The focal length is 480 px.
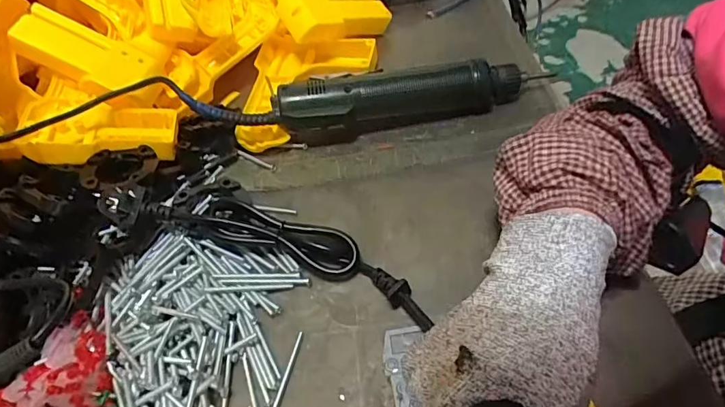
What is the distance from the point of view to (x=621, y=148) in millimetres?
294

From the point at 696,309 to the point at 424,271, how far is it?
272mm

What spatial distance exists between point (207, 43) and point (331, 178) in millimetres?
193

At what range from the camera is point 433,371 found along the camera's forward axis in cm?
20.5

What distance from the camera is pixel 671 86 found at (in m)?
0.30

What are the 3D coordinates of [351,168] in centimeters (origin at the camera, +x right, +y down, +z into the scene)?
(-0.9, -3.0, 41.1)

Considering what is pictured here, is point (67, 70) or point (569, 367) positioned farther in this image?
point (67, 70)

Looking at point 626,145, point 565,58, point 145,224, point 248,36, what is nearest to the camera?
point 626,145

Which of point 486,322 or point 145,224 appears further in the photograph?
point 145,224

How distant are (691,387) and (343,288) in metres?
0.22

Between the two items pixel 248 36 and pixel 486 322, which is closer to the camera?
pixel 486 322

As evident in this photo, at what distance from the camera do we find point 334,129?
0.41 metres

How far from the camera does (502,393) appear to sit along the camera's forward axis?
0.621 feet

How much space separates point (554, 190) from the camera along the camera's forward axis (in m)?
0.26

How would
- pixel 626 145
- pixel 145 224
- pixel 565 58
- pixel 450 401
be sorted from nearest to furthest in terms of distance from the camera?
pixel 450 401 → pixel 626 145 → pixel 145 224 → pixel 565 58

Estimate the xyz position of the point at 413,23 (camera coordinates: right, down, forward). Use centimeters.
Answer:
(6.0, -21.2, 56.4)

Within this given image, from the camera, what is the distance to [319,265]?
34.2cm

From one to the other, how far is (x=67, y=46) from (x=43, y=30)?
22 millimetres

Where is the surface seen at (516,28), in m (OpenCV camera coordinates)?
(0.219, -0.249, 0.682)

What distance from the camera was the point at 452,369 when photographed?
20.0 centimetres

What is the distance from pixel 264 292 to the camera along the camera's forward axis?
0.34 meters

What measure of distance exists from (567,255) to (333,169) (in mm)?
226

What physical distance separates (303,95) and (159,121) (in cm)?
13.5
